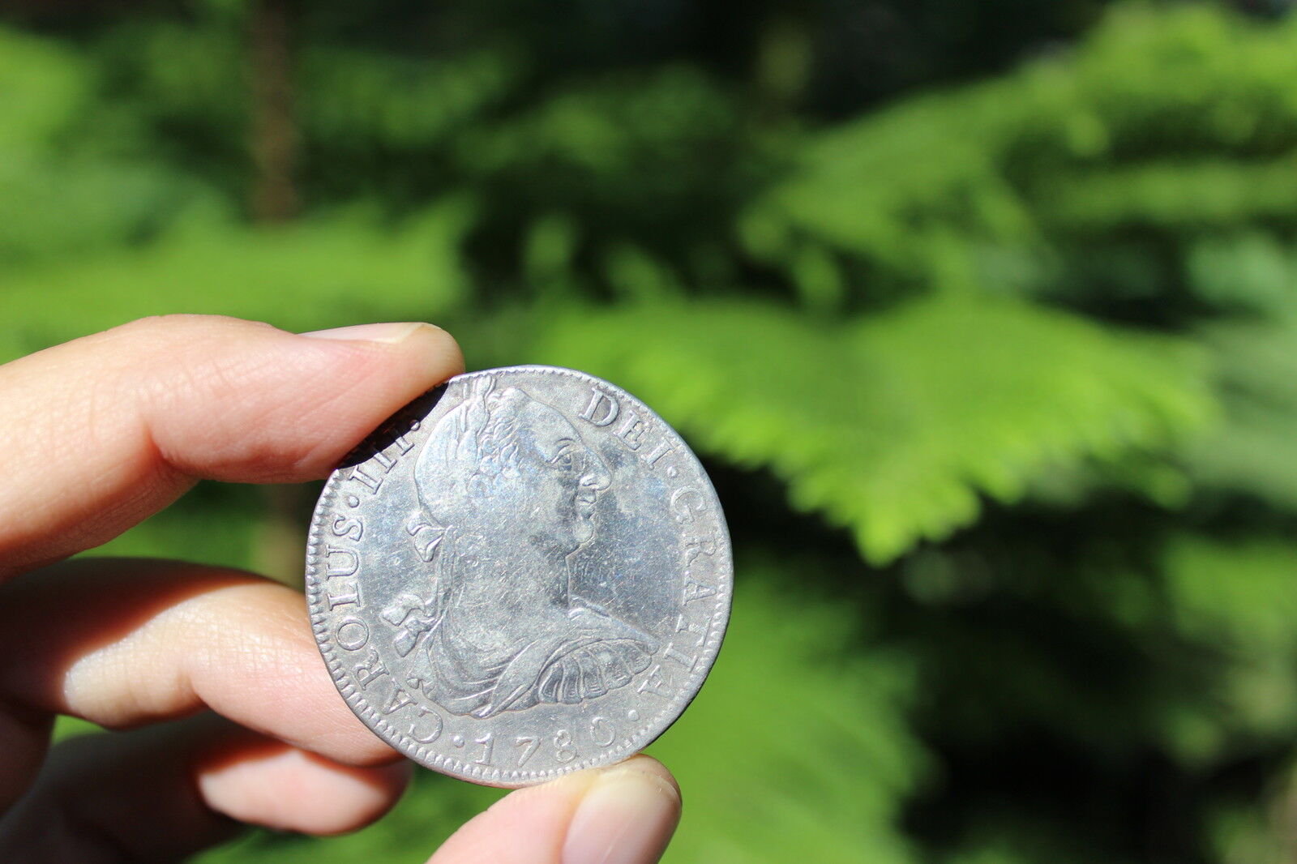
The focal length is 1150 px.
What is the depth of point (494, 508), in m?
0.104
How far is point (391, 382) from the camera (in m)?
0.100
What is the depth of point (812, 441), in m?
0.113
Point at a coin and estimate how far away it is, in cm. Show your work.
Pixel: (520, 576)
Endpoints: (322, 650), (719, 502)
Size in the image = √((719 - 322)² + (650 - 502)²) = 424 px
Actual size ≈ 3.8 cm
Distance from the camera = focal length × actual size / size in the image = 1150 × 3.8 / 424 = 10.3 cm
